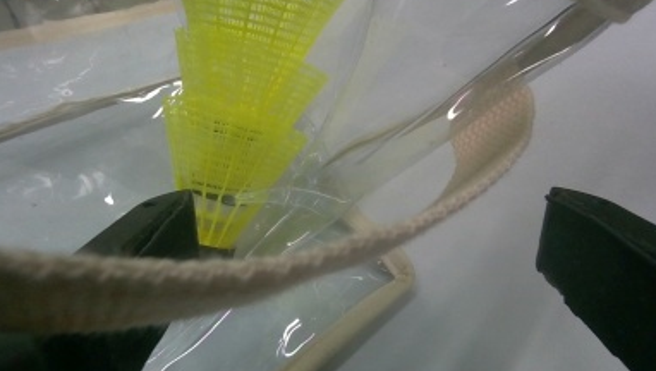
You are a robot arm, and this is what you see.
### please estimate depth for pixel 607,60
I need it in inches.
about 12.9 inches

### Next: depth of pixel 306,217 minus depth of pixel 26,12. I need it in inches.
about -6.8 inches

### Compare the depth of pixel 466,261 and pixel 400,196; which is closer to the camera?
pixel 466,261

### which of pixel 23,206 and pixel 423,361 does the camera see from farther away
pixel 23,206

